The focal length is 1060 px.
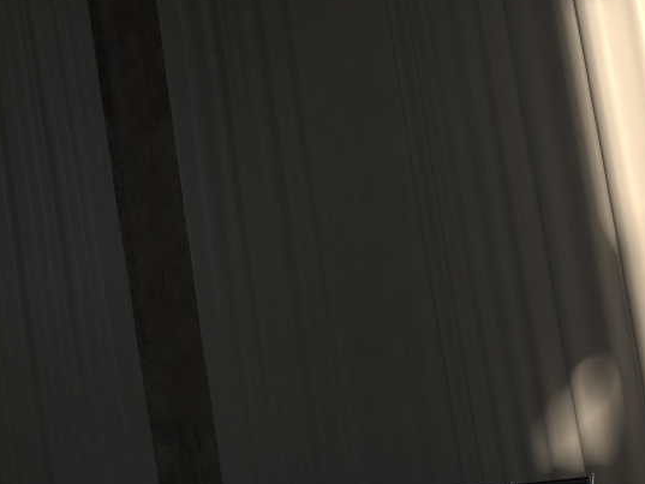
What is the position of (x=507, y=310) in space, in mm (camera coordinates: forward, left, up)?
(7692, -1363, -503)

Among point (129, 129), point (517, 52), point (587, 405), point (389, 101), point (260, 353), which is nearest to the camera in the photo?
point (587, 405)

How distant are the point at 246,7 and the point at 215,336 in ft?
9.54

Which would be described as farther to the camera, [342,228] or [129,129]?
[129,129]

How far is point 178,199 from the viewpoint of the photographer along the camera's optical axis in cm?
1023

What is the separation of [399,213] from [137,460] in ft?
12.6

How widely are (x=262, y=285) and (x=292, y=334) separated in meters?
0.55

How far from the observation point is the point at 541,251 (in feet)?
25.1

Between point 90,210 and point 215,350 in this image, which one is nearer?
point 215,350

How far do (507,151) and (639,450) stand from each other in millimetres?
2354

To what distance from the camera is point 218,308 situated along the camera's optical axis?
959 cm

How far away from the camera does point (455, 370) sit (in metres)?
7.98

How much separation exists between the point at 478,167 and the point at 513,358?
146 centimetres

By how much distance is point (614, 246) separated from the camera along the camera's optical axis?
23.9 feet

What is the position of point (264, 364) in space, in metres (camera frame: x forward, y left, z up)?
(9.24, 0.50, -1.07)

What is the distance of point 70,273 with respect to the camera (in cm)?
1098

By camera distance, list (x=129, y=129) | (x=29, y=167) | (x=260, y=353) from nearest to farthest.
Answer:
(x=260, y=353) → (x=129, y=129) → (x=29, y=167)

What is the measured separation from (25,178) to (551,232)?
6214 mm

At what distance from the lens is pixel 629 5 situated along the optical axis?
7.21 metres

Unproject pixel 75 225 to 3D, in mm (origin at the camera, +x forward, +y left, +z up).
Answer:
(10917, 2475, 155)

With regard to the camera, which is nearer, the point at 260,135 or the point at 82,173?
the point at 260,135

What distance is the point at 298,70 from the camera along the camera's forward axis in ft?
29.9

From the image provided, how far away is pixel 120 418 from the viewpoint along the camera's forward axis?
10.4 meters
